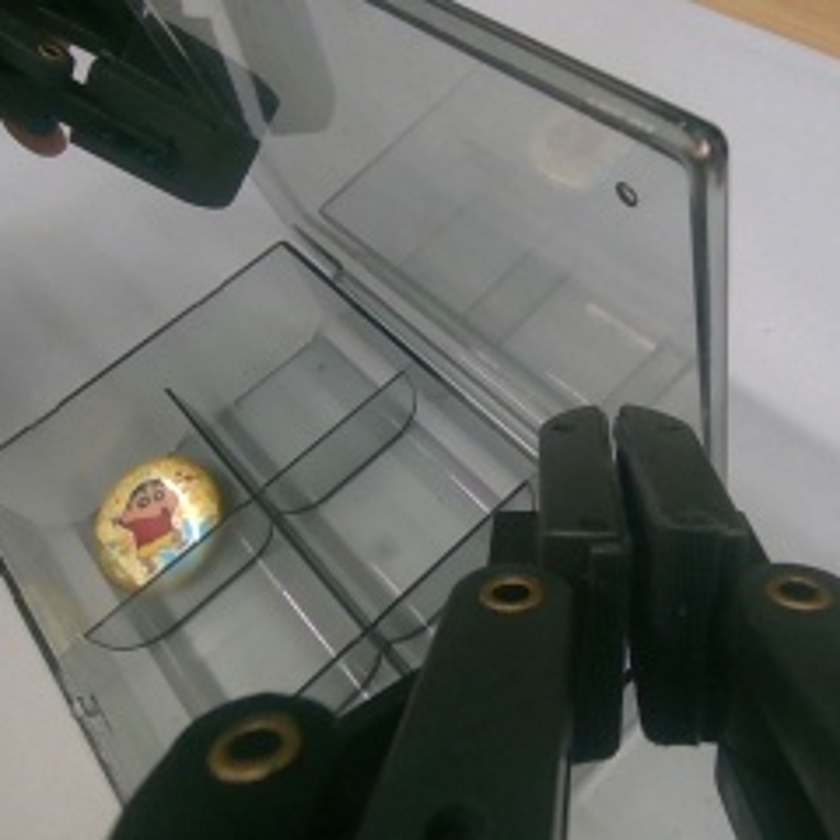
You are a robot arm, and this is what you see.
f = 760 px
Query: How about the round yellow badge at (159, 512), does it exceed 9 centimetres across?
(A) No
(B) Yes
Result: A
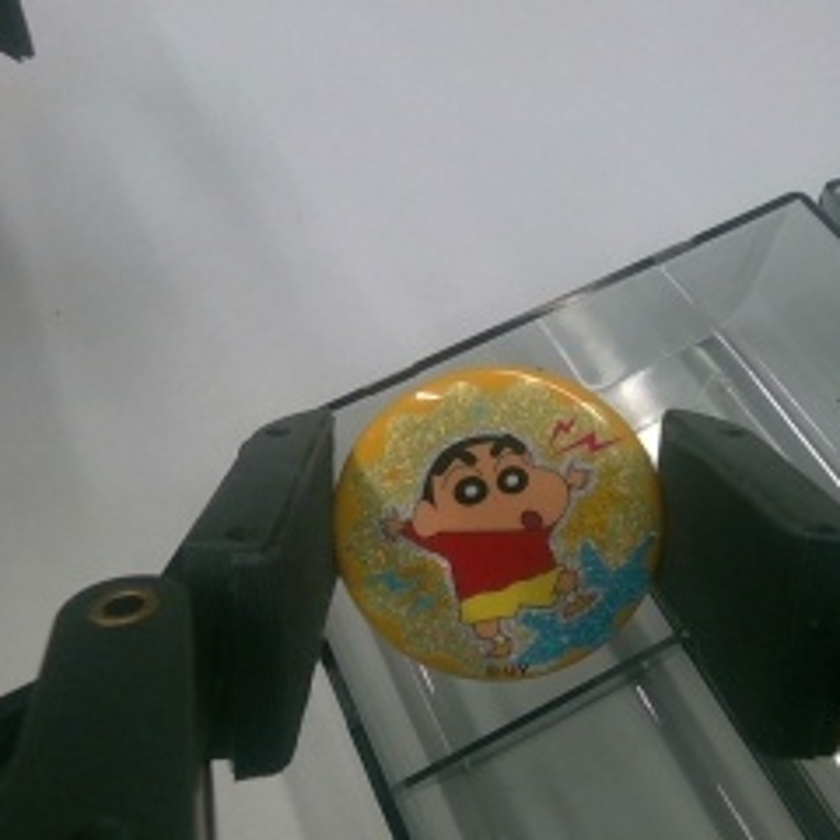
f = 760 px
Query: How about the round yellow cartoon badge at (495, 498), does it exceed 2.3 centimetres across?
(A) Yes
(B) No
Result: A
